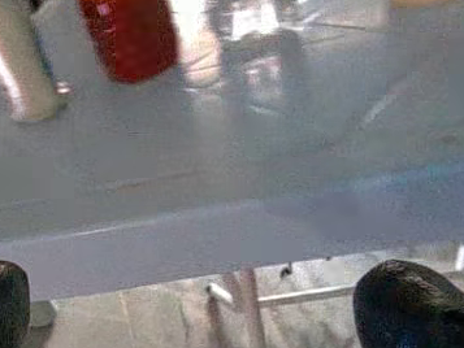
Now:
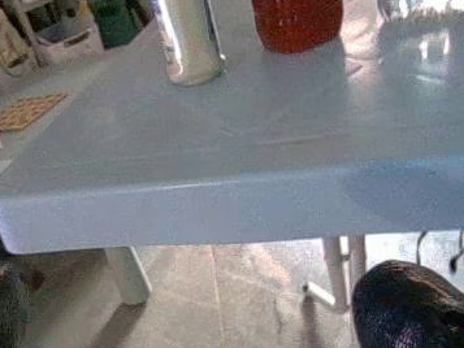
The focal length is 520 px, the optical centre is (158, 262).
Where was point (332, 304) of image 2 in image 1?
[231, 302]
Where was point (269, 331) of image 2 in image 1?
[178, 337]
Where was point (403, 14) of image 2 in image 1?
[234, 39]
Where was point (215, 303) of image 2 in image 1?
[122, 315]
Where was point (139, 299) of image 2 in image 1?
[47, 320]
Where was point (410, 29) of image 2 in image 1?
[241, 53]
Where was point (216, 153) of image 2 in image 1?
[51, 206]
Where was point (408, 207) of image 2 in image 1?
[240, 249]
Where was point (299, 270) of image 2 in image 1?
hidden
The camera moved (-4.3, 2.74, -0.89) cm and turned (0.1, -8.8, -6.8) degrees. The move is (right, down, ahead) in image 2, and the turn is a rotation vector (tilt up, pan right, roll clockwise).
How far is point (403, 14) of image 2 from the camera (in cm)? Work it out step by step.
Same point in image 1: (234, 39)
Lens distortion: too large to triangulate
Depth by eye ≈ 35.9 cm
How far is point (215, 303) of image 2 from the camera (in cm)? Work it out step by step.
Same point in image 1: (122, 315)
Lens distortion: small
With the camera's turn undone = (122, 315) rotated by (-0.1, 8.8, 6.8) degrees = (196, 316)
Disparity in x = 196 - 215 = -19 px
Pixels from centre = 196 - 158 = 38 px
Depth = (focal length · move right - pixels from centre · move ahead) / disparity = (520 · (-4.3) - 38 · (-0.89)) / (-19) = (-2236 - (-33.82)) / (-19) = -2202.18 / (-19) = 115.9 cm
